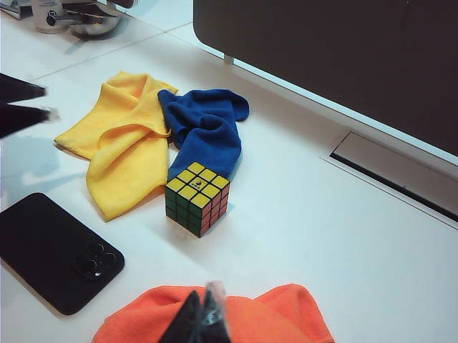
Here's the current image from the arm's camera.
Query: How far does the orange cloth at (286, 314) sit from the gripper fingertips? Tell me briefly.
Result: approx 255 millimeters
